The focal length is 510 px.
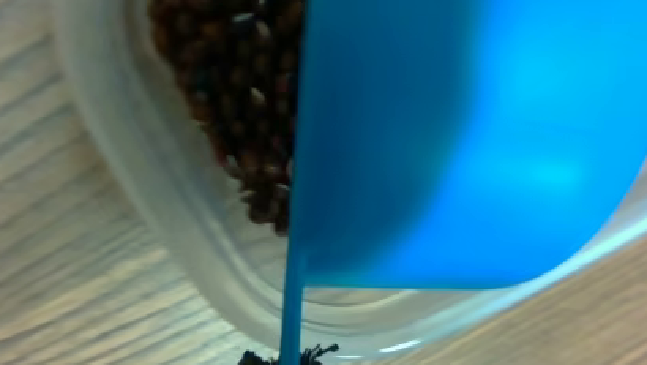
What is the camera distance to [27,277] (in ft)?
0.521

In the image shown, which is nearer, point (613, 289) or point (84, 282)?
point (84, 282)

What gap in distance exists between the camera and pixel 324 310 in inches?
7.71

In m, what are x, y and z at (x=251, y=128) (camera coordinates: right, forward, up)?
(-0.018, 0.125, 0.013)

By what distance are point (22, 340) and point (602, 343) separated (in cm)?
24.8

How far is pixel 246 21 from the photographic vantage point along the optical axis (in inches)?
4.74

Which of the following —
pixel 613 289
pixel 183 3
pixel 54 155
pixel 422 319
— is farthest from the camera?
pixel 613 289

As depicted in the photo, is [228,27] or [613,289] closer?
[228,27]

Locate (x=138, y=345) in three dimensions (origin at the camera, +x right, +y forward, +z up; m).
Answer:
(-0.067, 0.179, -0.059)

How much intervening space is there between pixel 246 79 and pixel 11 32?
6.9cm

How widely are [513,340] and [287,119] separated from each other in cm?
16.4

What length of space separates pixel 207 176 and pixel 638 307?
0.687 feet

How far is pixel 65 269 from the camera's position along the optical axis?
161mm

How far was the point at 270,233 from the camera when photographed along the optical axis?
6.99 inches

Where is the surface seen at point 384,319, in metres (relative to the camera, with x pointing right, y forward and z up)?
(0.024, 0.206, -0.055)

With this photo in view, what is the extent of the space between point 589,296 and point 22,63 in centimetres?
23.8

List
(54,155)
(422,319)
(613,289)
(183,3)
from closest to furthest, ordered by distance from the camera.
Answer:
(183,3) → (54,155) → (422,319) → (613,289)

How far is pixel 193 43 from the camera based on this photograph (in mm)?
121

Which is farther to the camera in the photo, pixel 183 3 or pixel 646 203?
pixel 646 203

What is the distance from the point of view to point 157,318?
6.97 inches

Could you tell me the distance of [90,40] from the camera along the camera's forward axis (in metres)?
0.141

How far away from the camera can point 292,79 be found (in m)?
0.122
